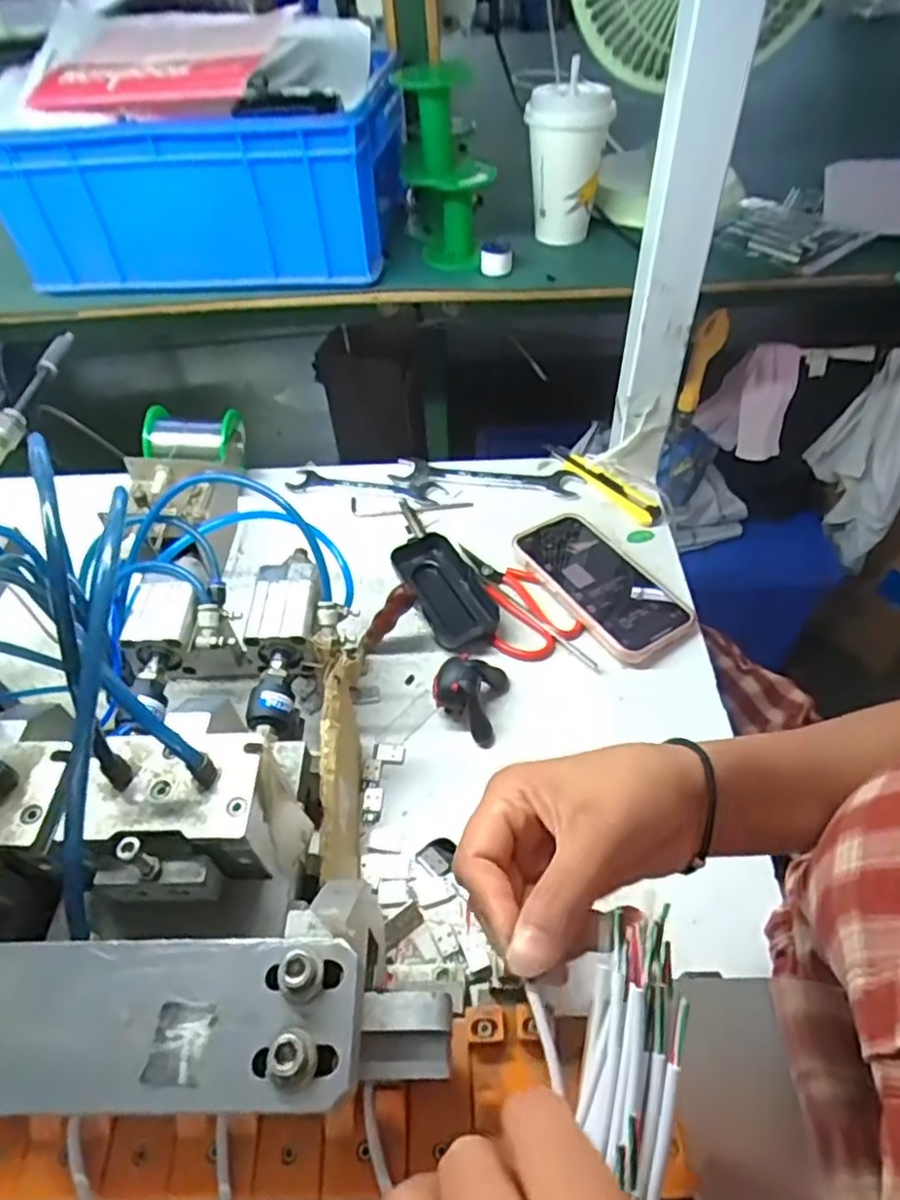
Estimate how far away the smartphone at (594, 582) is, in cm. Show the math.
Opposite edges: (527, 530), (668, 649)
Physical size parallel to the image plane ≈ 14.9 cm
Size in the image = sqrt((668 - 527)^2 + (649 - 530)^2) = 185 px
Focal length ≈ 680 px
Depth = focal length * physical size / size in the image = 680 * 14.9 / 185 = 54.8 cm
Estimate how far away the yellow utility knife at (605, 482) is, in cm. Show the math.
Opposite edges: (554, 447), (658, 521)
Physical size parallel to the image plane ≈ 12.0 cm
Size in the image = sqrt((658 - 554)^2 + (521 - 447)^2) = 128 px
Depth = focal length * physical size / size in the image = 680 * 12.0 / 128 = 63.8 cm
